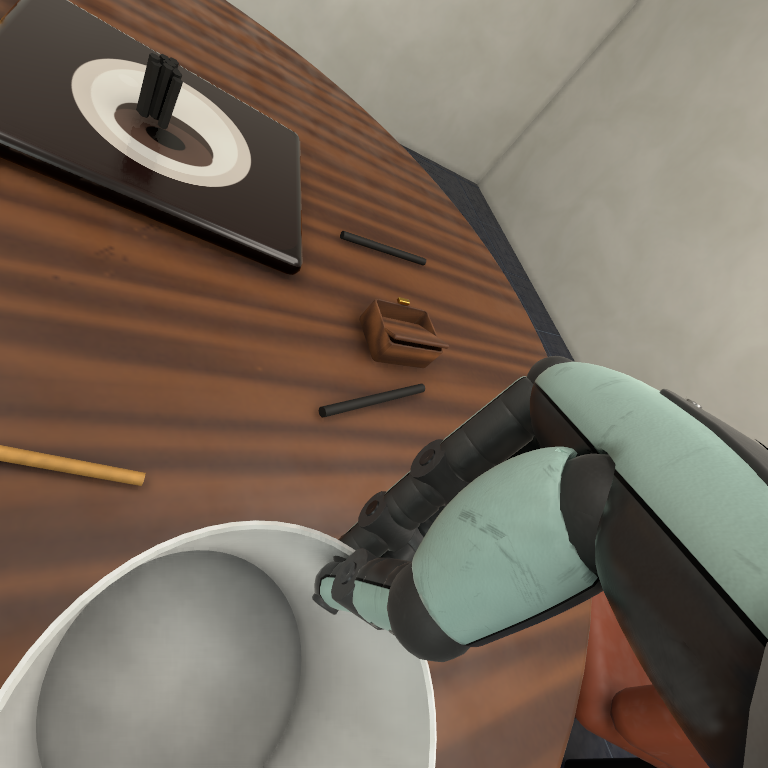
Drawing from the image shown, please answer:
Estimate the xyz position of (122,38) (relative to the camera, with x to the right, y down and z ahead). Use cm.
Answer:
(-31.7, -41.9, 57.6)

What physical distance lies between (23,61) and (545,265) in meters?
2.94

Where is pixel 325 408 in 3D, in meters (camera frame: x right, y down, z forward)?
(-0.058, 0.024, 0.470)

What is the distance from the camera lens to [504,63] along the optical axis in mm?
2782

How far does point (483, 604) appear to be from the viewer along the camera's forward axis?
0.08 m

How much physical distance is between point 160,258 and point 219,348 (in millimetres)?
111

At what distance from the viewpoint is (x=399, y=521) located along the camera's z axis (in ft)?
0.42

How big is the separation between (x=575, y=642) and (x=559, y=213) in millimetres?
2935

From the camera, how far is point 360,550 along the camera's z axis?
0.399ft

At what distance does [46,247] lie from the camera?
15.76 inches

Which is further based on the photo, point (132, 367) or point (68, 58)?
point (68, 58)

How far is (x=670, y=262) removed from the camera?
2446mm

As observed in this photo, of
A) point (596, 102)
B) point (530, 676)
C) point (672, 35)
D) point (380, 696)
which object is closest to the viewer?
point (380, 696)

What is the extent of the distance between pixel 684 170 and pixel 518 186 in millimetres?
1044

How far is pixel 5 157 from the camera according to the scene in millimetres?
413

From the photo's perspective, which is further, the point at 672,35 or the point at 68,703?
the point at 672,35

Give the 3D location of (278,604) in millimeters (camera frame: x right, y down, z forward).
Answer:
(-43, 91, 195)

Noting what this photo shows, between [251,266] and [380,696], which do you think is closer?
[380,696]

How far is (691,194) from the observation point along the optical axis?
2.40 meters

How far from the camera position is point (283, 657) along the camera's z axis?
190mm

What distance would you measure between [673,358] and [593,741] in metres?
1.77

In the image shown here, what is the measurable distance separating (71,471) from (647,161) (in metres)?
3.06

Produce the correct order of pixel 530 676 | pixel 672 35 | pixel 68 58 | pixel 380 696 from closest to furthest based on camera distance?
pixel 380 696, pixel 530 676, pixel 68 58, pixel 672 35
